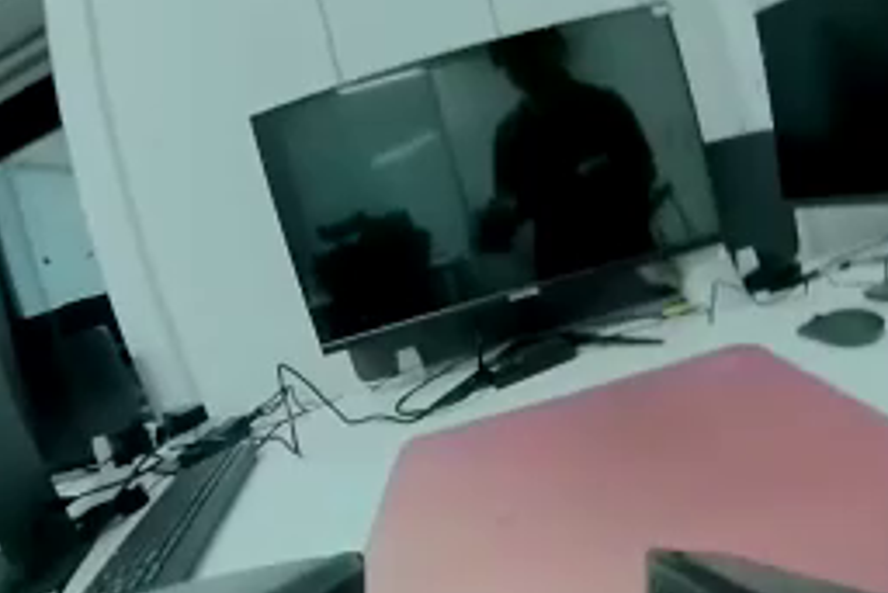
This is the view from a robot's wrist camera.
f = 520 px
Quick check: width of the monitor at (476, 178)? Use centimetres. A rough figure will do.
35cm
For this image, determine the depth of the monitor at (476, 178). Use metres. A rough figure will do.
0.71m
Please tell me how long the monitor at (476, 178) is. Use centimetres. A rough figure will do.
61cm
